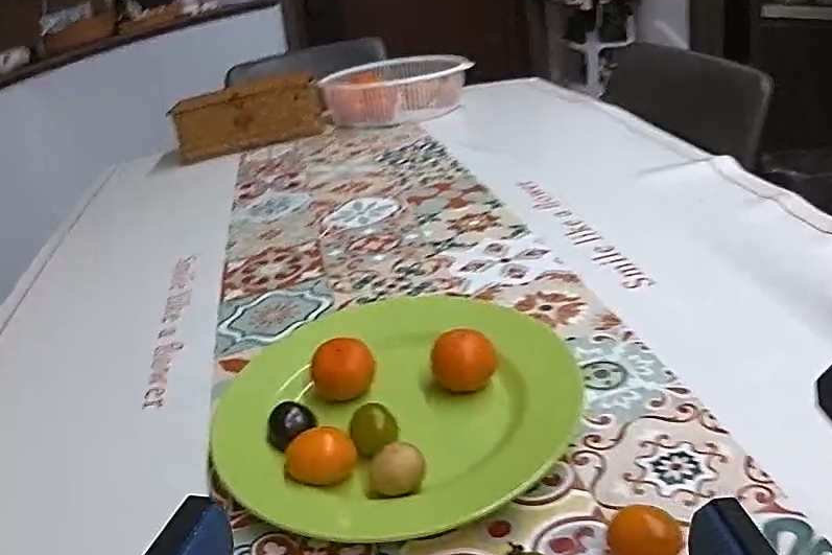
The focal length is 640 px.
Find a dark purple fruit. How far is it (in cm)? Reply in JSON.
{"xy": [290, 419], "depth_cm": 35.1}
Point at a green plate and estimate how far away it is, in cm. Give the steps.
Location: (488, 442)
Edges: (212, 456), (582, 382)
Size in the image = √((582 - 212)² + (456 - 382)²) = 377 px
Actual size ≈ 21.4 cm
Distance = focal length · actual size / size in the image = 640 · 21.4 / 377 = 36.3 cm
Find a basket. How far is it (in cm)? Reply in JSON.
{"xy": [383, 93], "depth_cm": 98.6}
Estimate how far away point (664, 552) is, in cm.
25.8
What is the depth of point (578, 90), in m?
2.23
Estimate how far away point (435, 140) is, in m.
0.91
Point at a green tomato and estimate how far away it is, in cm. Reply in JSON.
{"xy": [372, 429], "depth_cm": 33.9}
